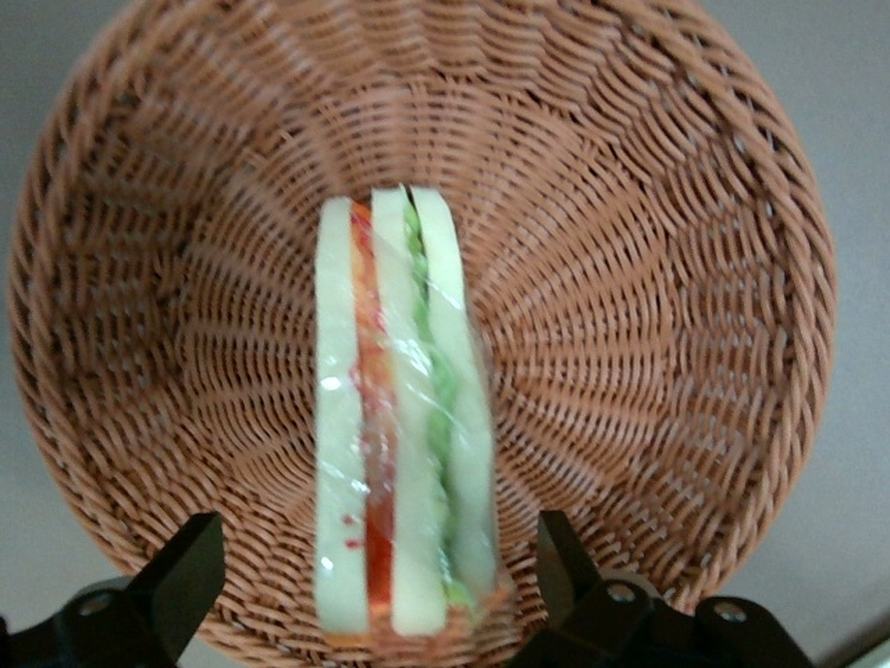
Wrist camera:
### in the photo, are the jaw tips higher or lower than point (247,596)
Higher.

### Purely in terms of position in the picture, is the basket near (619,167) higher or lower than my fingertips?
Higher.

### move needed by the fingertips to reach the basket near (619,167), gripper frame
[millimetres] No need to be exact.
80 mm to the right, 111 mm up and 66 mm forward.

